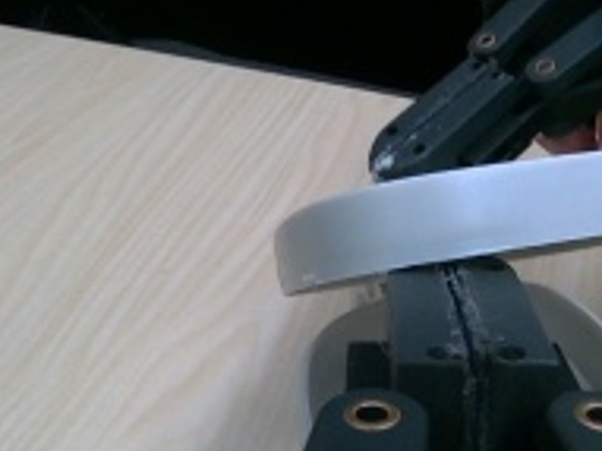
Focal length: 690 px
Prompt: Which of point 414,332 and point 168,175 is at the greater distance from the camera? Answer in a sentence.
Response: I'd go with point 168,175.

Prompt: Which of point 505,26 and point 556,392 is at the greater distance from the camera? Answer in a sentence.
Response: I'd go with point 505,26.

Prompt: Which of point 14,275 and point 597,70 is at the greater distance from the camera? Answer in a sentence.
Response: I'd go with point 14,275.

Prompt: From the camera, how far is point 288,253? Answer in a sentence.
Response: I'd estimate 15.1 centimetres.

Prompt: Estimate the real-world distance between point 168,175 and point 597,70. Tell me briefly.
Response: Roughly 26.9 centimetres.

